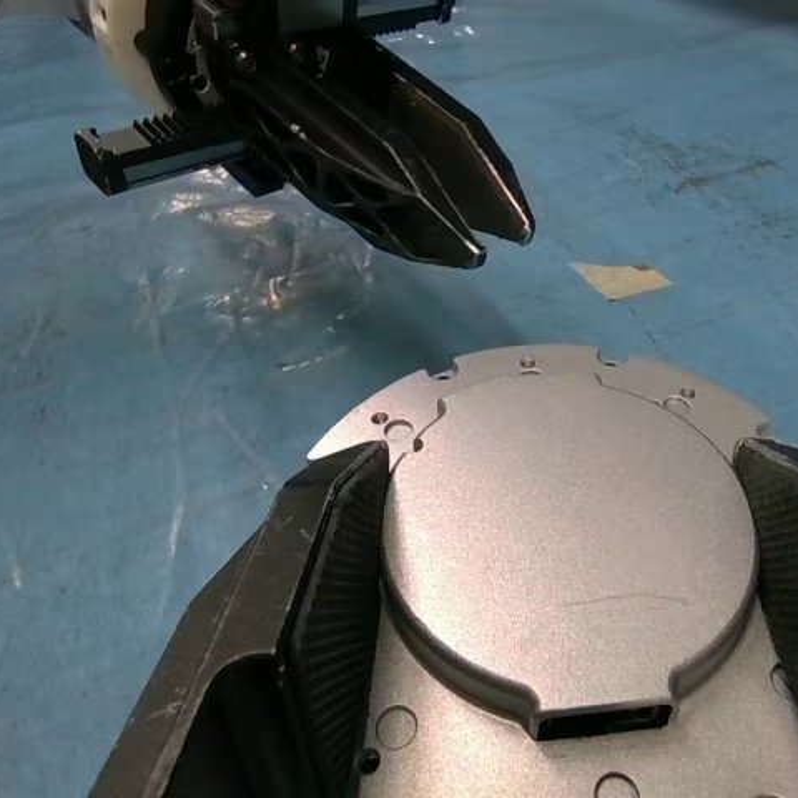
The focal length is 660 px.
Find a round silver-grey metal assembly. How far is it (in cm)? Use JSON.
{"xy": [571, 547], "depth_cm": 8.8}
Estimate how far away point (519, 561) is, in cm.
8.6
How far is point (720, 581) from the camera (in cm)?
8.4
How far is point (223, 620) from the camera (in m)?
0.06
